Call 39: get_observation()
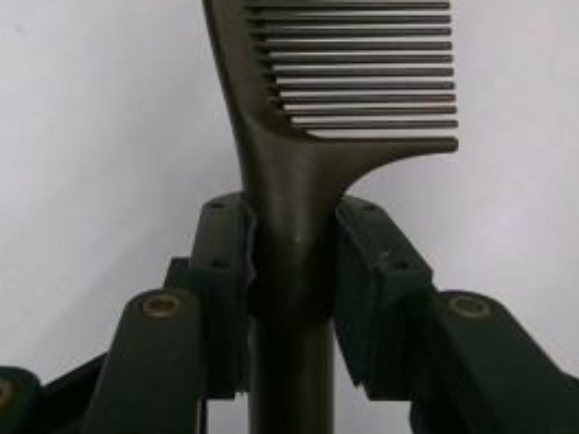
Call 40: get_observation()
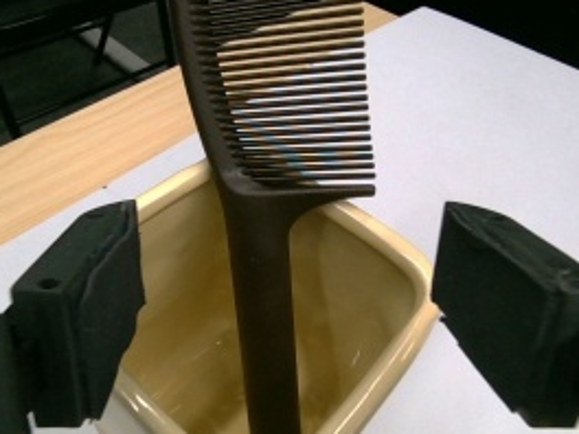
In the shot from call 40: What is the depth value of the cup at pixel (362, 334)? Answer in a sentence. The distance from the camera to the cup at pixel (362, 334) is 0.16 meters.
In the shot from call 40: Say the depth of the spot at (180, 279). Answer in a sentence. The picture puts the spot at (180, 279) at a depth of 0.16 meters.
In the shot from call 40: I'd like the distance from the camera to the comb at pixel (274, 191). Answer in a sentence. From the lens, the comb at pixel (274, 191) is about 0.11 meters away.
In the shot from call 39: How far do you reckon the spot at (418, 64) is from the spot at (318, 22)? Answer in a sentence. The spot at (318, 22) lies at a distance from the spot at (418, 64) of about 0.02 meters.
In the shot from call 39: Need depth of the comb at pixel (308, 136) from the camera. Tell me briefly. The depth of the comb at pixel (308, 136) is 0.10 meters.
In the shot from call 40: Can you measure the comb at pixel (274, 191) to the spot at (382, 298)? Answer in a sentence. Measured point to point, the comb at pixel (274, 191) and the spot at (382, 298) are 0.05 meters apart.
